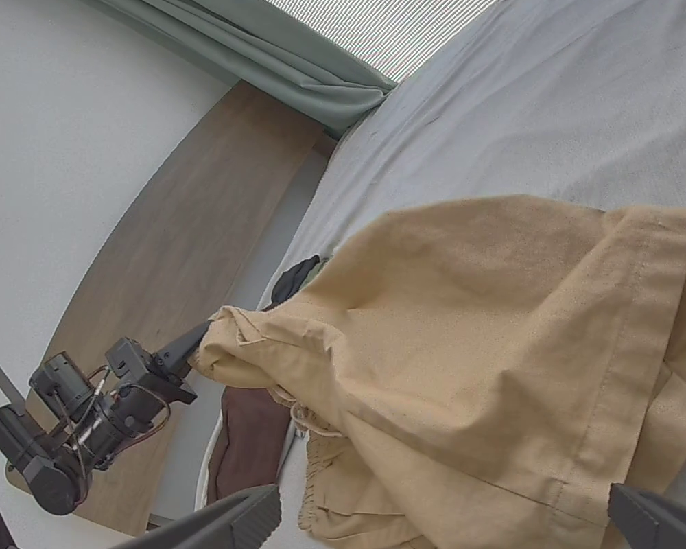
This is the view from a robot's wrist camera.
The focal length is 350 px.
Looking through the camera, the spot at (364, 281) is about 28.4cm away.
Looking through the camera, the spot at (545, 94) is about 33.2cm away.
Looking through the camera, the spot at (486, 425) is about 12.2cm away.
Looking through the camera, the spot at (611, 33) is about 28.0cm away.
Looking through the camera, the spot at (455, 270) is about 21.1cm away.
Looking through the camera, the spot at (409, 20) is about 106.1cm away.
